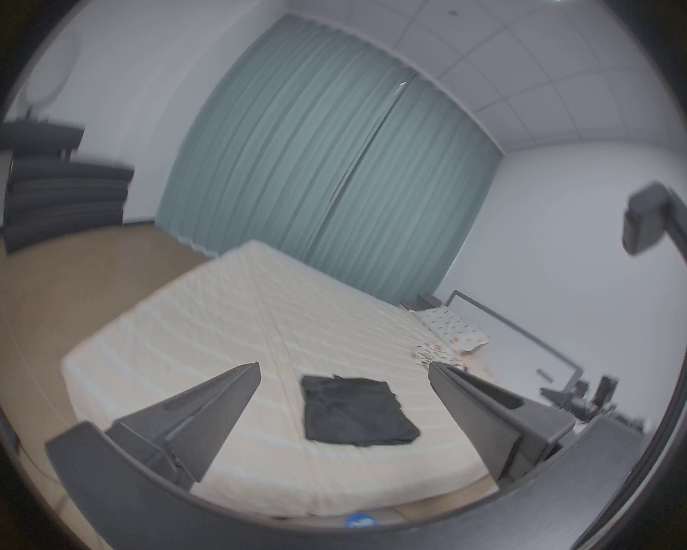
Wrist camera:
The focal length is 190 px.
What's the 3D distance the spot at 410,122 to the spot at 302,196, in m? About 1.424 m
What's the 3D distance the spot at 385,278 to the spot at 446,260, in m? About 0.851 m
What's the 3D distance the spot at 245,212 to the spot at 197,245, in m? About 0.643 m
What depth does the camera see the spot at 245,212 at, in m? About 1.627 m
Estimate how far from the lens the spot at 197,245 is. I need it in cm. About 162.3 cm
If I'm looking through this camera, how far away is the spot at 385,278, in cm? About 204.7 cm
